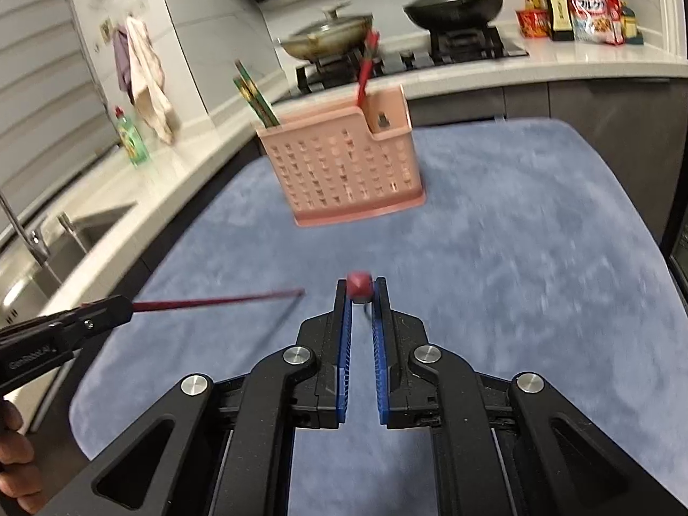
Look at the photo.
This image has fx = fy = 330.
Input: How wide does the pink perforated utensil basket measure? (in meters) Reply in plain English.
Output: Just about 0.177 metres.
Input: depth of the black pan
(in meters) Reply in plain English.
Output: It's 0.770 metres away.
Input: How far does the pink perforated utensil basket lie from the point of view of this shot? (in meters) Reply in plain English.
Output: Close to 0.405 metres.
